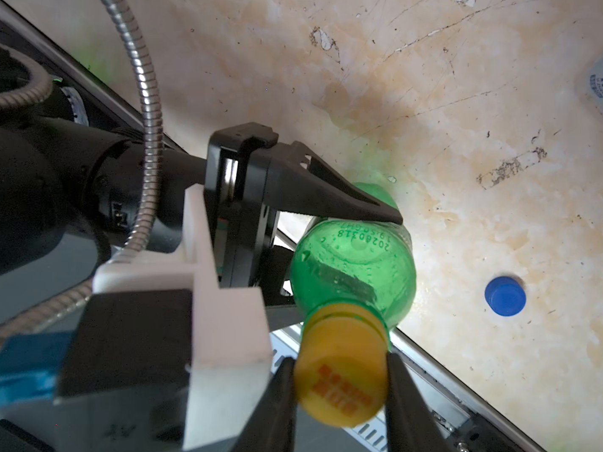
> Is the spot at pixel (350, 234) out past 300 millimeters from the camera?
No
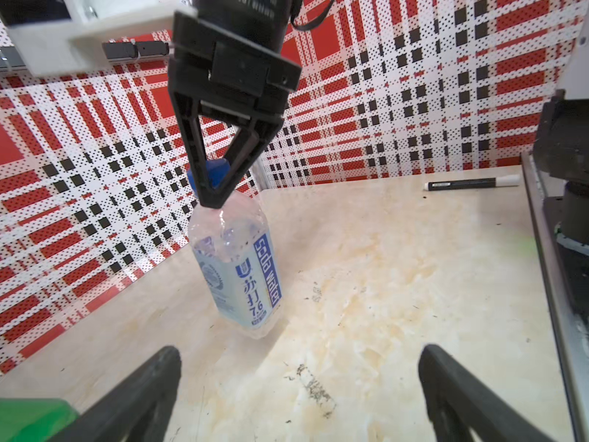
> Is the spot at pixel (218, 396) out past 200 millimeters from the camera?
Yes
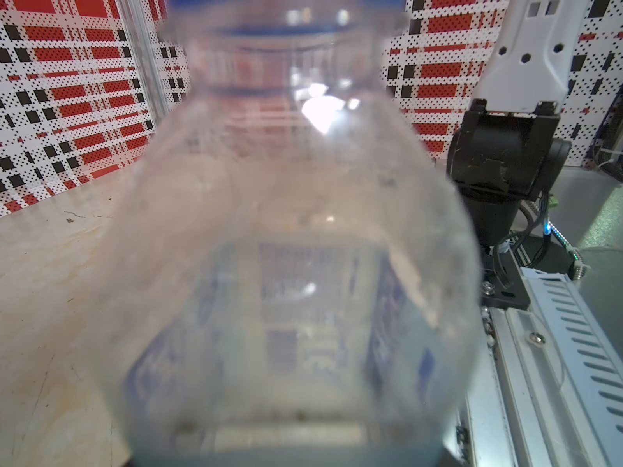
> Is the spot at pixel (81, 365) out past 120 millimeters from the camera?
Yes
